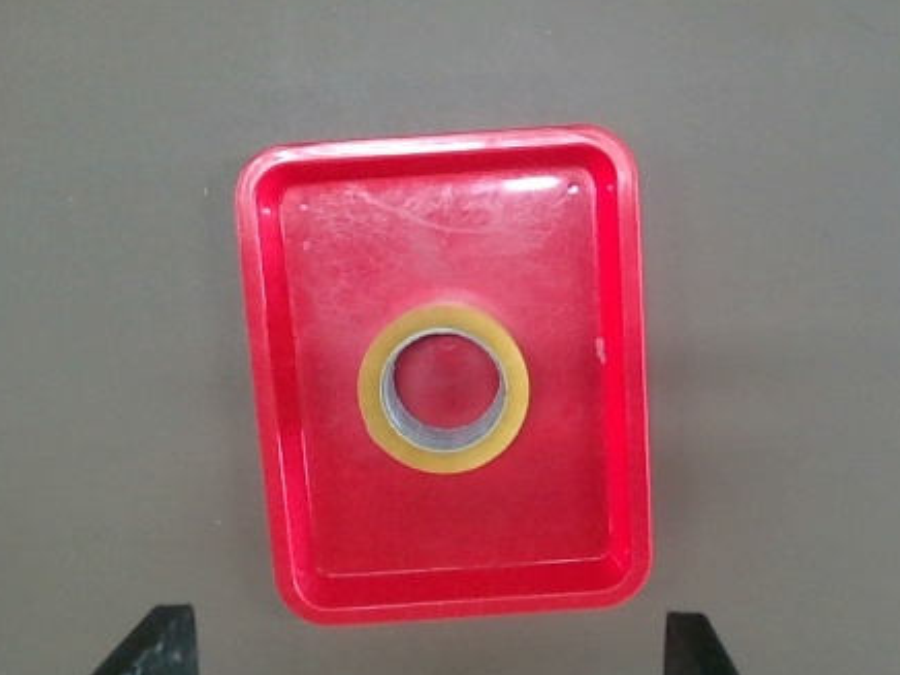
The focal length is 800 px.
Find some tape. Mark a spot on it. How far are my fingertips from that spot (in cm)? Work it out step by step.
Where the fingertips would meet: pixel (437, 630), depth ≈ 16.4 cm
Tape: pixel (418, 444), depth ≈ 53.9 cm
Forward = object depth - fingertip depth = 53.9 - 16.4 = 37.5 cm
Right of the fingertips ≈ -3.8 cm
Down from the fingertips ≈ 1.1 cm
Straight-line distance = √(forward² + right² + down²) = √(37.5² + (-3.8)² + 1.1²) = 37.7 cm
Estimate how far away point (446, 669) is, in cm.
60.7
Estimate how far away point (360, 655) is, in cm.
60.5
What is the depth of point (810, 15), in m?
0.548
